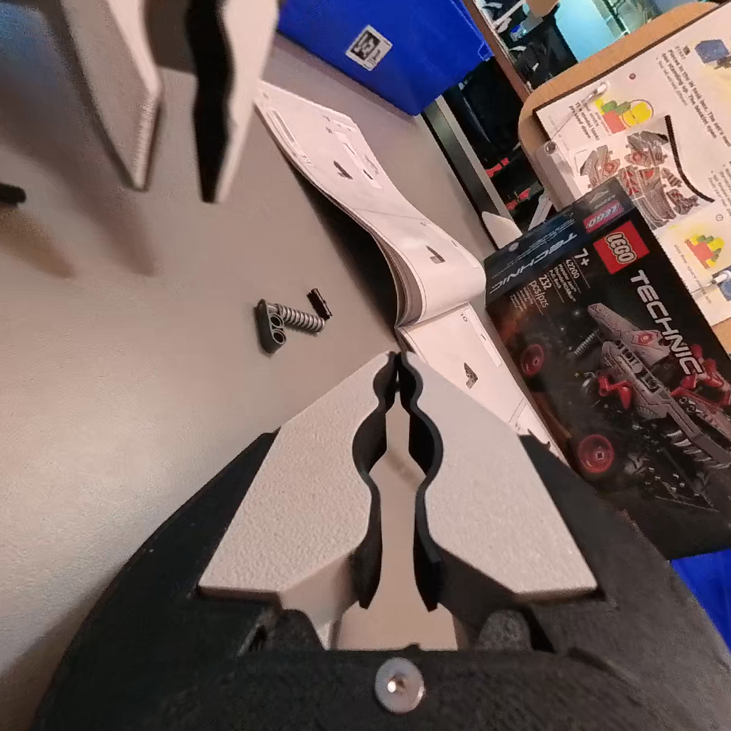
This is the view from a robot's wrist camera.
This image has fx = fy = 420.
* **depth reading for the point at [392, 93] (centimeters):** 46.7
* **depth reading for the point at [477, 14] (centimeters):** 164.5
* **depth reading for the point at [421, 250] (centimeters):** 27.0
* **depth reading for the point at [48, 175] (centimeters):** 15.4
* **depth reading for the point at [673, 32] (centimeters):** 43.0
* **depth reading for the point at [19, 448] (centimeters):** 11.0
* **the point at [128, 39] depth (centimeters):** 11.2
